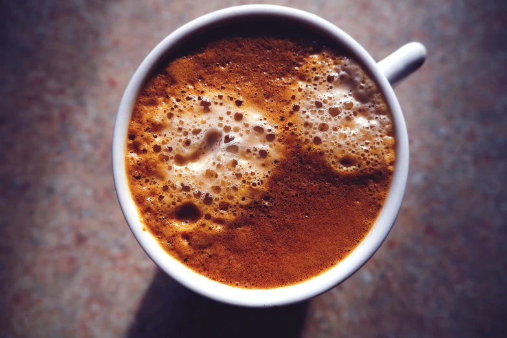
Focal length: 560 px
please estimate depth for the white ceramic mug at pixel (387,212)
Options: 159 millimetres | 266 millimetres | 95 millimetres
Answer: 159 millimetres
How far from the camera would you say the mug handle at pixel (403,61) is?
Options: 163 millimetres | 357 millimetres | 1704 millimetres | 780 millimetres
Answer: 163 millimetres
From the camera, how far is the surface at (480,239)?
Options: 98 millimetres | 214 millimetres | 45 millimetres | 21 millimetres
Answer: 214 millimetres
Please report the distance between the lens and the surface at (427,78).
Options: 72 millimetres | 215 millimetres | 124 millimetres
Answer: 215 millimetres
distance from the surface at (480,239) to the mug handle at pixel (403,61)?
Options: 89 millimetres | 362 millimetres | 44 millimetres | 179 millimetres
Answer: 89 millimetres
Tell me the distance from the camera to the surface at (287,240).
Options: 264 millimetres | 163 millimetres | 428 millimetres
Answer: 163 millimetres
If I'm looking through this camera, how far away is the surface at (196,240)?
Options: 102 millimetres | 64 millimetres | 260 millimetres | 163 millimetres
Answer: 163 millimetres
What is the Euclidean distance between the surface at (287,240) and the white ceramic mug at pixel (387,212)?
Options: 30 millimetres | 17 millimetres
Answer: 30 millimetres
